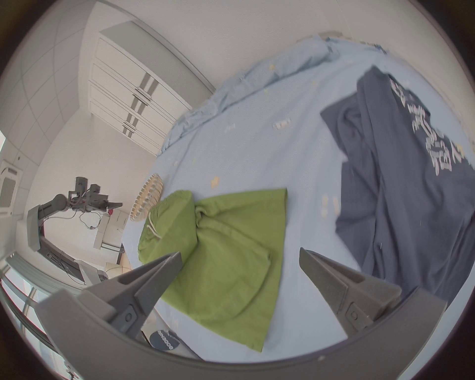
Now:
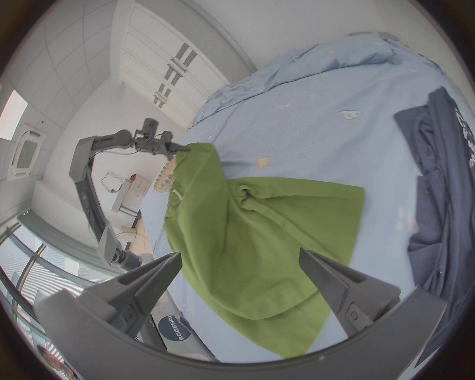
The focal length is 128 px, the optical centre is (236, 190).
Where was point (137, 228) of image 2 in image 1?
[122, 263]
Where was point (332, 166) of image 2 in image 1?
[266, 175]
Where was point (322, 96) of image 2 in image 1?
[262, 111]
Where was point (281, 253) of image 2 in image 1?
[230, 257]
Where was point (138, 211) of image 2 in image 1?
[120, 245]
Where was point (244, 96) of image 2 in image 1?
[202, 120]
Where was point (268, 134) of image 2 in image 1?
[218, 156]
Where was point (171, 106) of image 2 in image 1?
[140, 134]
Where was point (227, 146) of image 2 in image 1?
[188, 171]
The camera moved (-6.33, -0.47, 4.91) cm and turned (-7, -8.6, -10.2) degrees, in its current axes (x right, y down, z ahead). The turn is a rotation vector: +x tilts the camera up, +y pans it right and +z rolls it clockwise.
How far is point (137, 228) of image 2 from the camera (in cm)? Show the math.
In image 1: (122, 263)
Lens distortion: too large to triangulate
Depth ≈ 259.7 cm
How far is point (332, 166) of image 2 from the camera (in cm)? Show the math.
In image 1: (266, 175)
Lens distortion: too large to triangulate
Depth ≈ 19.1 cm
